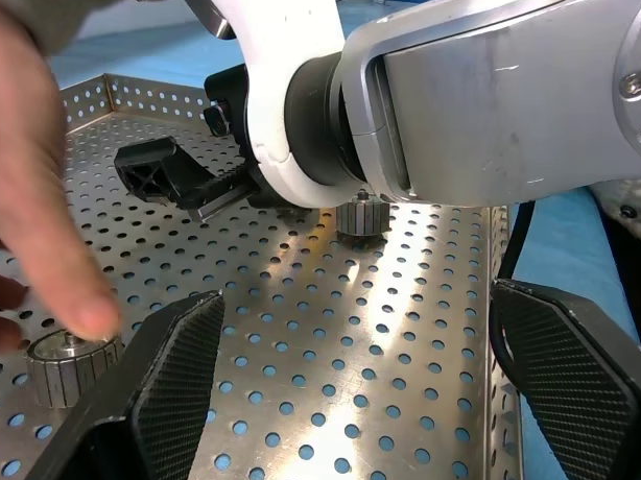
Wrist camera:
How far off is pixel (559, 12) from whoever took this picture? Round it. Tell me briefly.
Pixel (559, 12) appears at a camera distance of 8 centimetres.

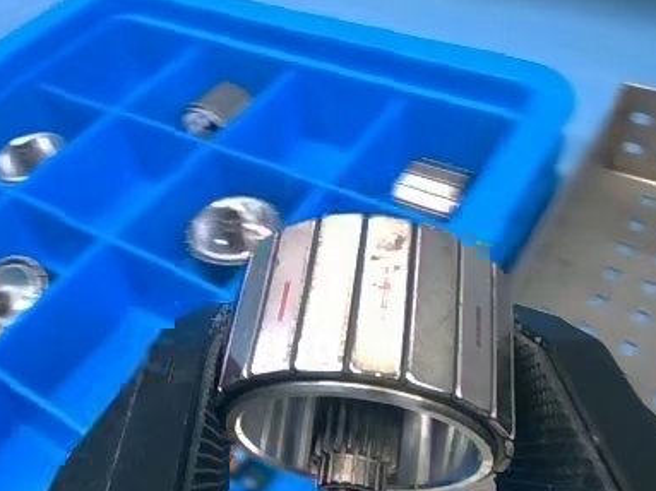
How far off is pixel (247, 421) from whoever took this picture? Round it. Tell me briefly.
Pixel (247, 421) appears at a camera distance of 8 centimetres.

